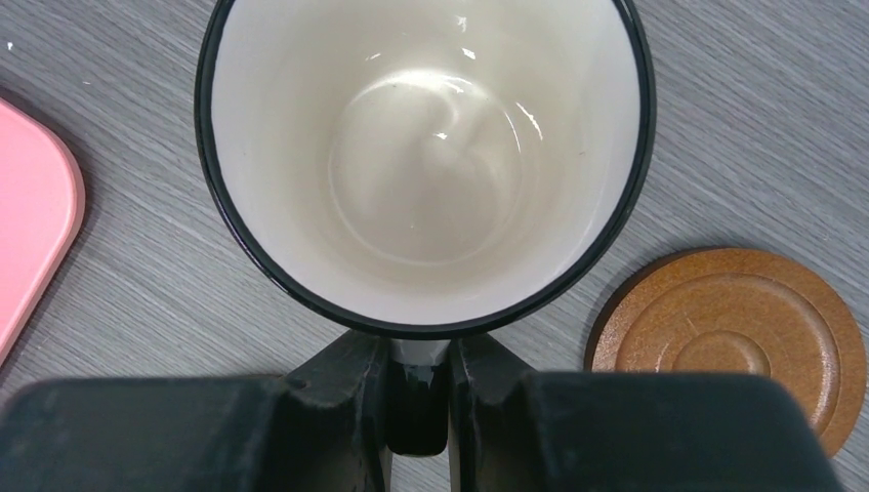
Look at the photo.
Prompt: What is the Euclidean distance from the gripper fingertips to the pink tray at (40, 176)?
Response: approx. 0.180 metres

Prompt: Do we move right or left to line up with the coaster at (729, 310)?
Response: right

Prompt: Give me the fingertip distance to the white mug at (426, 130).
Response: approx. 0.057 metres

